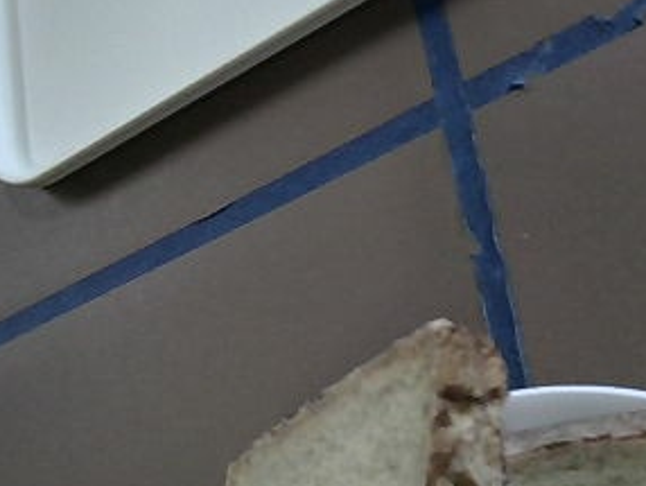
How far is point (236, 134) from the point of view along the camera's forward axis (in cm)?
37.4

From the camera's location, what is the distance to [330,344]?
326 mm

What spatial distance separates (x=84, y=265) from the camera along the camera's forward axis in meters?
0.408

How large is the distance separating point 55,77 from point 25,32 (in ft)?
0.112

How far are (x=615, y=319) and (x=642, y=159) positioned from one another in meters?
0.043

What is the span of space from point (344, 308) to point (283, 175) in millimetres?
55

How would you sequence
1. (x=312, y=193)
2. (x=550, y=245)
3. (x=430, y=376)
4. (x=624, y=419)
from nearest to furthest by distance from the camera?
(x=430, y=376)
(x=624, y=419)
(x=550, y=245)
(x=312, y=193)

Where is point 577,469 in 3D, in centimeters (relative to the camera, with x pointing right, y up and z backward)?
(5.2, -4.6, -20.9)

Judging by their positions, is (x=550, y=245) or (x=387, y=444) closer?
(x=387, y=444)

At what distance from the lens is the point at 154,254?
384 mm

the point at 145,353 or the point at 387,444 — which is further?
the point at 145,353

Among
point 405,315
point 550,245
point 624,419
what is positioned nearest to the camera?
point 624,419

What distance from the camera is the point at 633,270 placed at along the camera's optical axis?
0.888ft

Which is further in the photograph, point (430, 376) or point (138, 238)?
point (138, 238)

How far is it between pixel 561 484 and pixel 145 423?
19.4 centimetres

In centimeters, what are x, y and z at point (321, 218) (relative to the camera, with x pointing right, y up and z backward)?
(0.0, 0.8, -34.1)

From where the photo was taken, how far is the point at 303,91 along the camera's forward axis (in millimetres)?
358

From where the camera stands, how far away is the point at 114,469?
37.3 centimetres

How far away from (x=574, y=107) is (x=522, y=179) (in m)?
0.024

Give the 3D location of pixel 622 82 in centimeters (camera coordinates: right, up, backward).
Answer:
(8.1, 4.3, -28.6)

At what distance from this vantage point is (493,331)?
0.957 ft

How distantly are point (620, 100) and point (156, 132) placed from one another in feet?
0.597

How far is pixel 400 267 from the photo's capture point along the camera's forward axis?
0.317 meters
